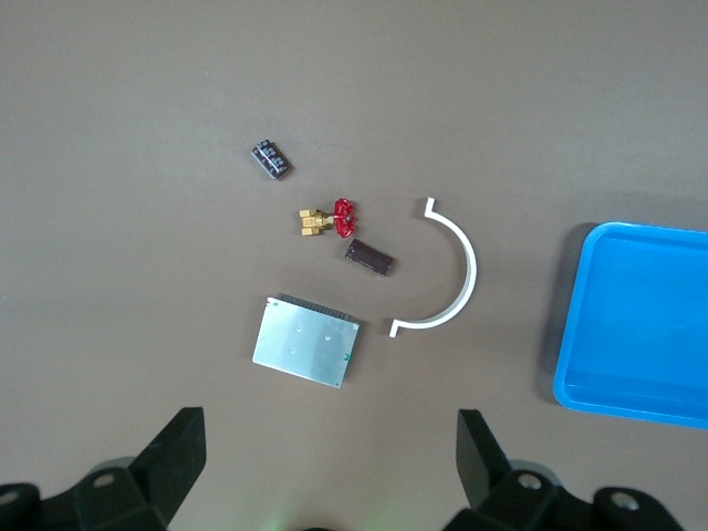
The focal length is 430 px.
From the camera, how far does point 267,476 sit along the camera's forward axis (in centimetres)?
67.0

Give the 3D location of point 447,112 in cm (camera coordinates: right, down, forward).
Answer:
(11.9, -20.9, 56.5)

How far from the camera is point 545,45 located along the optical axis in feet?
1.787

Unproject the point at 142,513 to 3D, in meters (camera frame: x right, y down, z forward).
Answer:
(-0.044, 0.049, 0.086)

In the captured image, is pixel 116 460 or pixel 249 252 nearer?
pixel 249 252

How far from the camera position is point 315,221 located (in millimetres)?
577

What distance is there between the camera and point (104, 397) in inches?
26.15

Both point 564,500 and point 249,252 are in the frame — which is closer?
point 564,500

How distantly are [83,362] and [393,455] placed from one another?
1.632 feet

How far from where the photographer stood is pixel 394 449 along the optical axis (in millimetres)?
649

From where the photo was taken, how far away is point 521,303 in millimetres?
601

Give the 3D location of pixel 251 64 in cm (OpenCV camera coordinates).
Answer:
(-14.2, -27.5, 57.0)

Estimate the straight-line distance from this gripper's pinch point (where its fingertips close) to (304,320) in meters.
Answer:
0.425

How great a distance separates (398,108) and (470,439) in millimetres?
514

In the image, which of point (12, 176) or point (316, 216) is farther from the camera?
point (12, 176)

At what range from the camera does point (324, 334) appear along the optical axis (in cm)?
58.7

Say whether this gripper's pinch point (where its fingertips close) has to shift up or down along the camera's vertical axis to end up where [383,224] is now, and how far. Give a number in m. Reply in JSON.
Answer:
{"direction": "up", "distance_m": 0.126}

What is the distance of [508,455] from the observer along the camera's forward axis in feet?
2.099

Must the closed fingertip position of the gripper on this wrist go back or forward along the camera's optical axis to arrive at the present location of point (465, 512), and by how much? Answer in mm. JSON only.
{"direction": "back", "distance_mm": 78}

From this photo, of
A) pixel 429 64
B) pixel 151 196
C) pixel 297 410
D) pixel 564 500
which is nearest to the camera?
pixel 564 500

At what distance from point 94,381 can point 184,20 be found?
54.4 cm

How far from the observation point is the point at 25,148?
60.7 cm

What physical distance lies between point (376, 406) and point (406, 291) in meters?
0.181

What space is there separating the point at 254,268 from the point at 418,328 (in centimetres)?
24.7

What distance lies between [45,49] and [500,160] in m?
0.637

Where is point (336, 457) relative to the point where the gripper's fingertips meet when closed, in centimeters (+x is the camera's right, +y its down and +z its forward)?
(-2.2, 22.6, 49.3)

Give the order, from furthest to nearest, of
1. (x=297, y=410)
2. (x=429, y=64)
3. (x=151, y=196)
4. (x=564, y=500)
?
1. (x=297, y=410)
2. (x=151, y=196)
3. (x=429, y=64)
4. (x=564, y=500)
